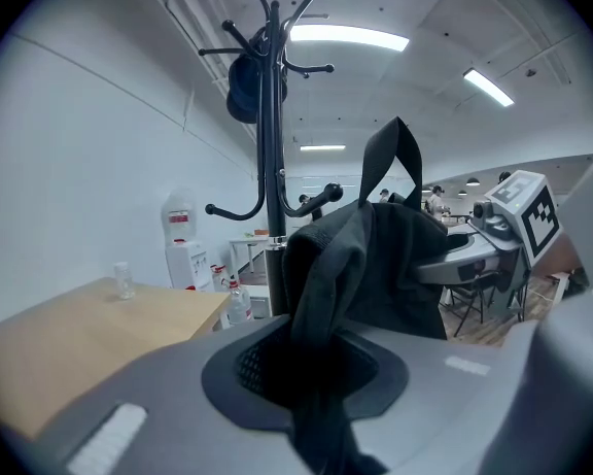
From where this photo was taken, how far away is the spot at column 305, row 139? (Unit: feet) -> 14.0ft.
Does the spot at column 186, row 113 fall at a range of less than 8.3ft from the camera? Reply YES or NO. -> YES.
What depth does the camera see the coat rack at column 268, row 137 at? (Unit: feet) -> 0.8ft.
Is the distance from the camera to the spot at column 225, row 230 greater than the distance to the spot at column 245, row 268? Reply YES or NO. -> NO.
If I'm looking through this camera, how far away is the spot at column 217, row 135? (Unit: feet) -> 6.7ft.
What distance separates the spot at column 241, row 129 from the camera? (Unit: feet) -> 9.4ft.
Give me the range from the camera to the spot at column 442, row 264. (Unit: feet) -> 0.4ft.
